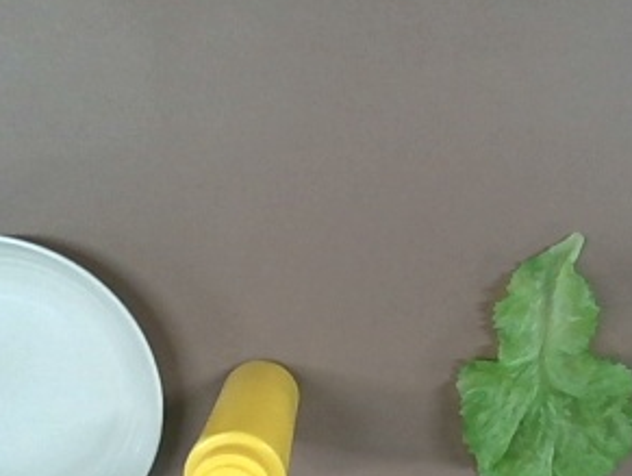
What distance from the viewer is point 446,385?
51.9cm

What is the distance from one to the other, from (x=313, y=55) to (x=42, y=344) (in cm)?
23.6

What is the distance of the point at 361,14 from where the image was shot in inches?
19.39

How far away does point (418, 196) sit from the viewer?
0.505 m

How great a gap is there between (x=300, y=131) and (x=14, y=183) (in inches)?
6.67

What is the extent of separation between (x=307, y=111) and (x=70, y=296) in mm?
177

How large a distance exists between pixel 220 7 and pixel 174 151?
0.274ft

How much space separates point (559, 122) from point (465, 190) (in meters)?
0.067

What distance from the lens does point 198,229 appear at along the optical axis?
20.11 inches

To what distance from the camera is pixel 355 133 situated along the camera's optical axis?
19.72 inches

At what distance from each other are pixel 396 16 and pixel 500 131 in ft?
0.289

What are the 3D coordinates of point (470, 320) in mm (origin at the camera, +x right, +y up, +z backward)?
(96, -51, -513)

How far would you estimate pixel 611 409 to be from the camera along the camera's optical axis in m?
0.503

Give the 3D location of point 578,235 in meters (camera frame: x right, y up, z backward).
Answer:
(0.159, 0.001, -0.502)

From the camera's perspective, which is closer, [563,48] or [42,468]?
[563,48]

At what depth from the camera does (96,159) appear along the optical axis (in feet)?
1.665

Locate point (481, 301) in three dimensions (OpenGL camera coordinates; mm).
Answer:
(102, -39, -512)

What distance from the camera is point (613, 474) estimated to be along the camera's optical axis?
1.718 ft

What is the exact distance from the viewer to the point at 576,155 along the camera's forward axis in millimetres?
499

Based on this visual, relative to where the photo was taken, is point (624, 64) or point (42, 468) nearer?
point (624, 64)
